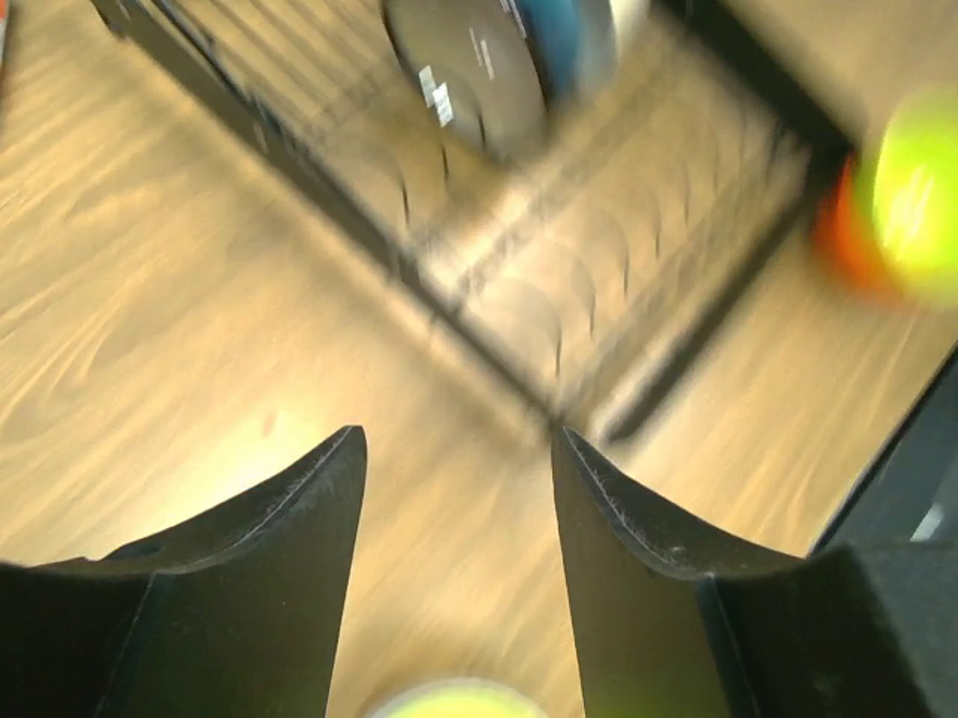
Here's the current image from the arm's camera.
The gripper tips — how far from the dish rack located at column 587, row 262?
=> 26.7 cm.
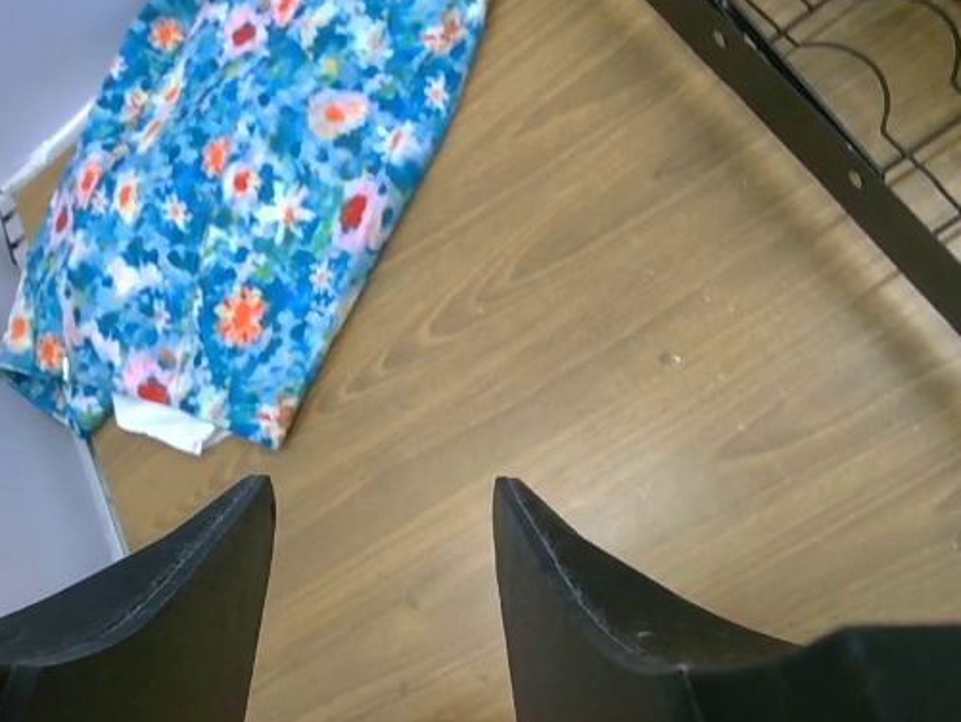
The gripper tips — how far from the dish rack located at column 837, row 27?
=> 38.8 cm.
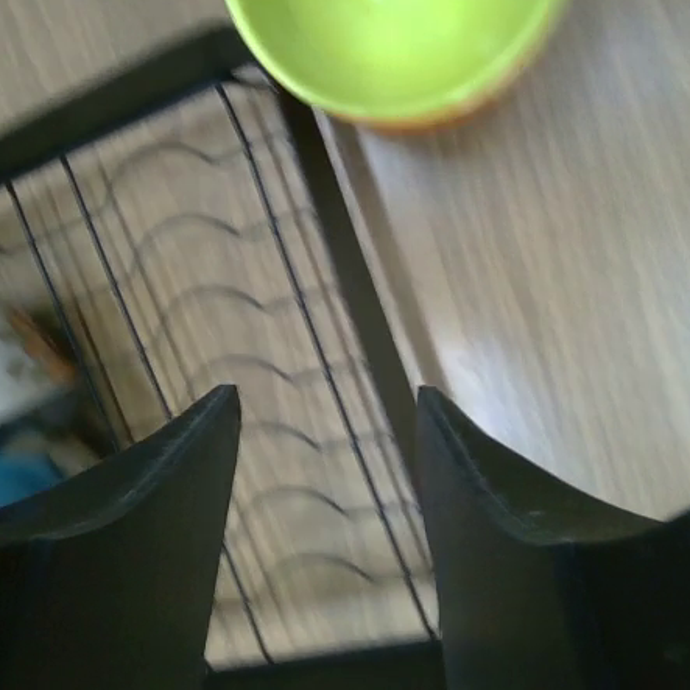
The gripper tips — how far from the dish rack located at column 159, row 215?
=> 20.2 cm.
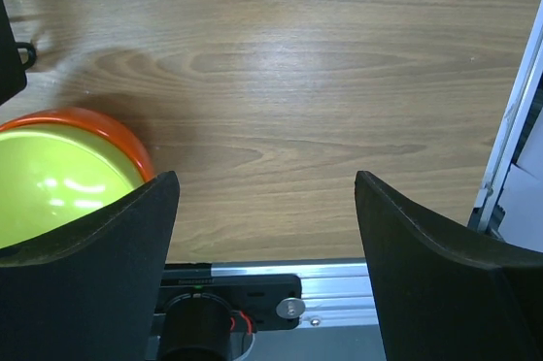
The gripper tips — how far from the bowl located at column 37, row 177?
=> 18.6 cm.
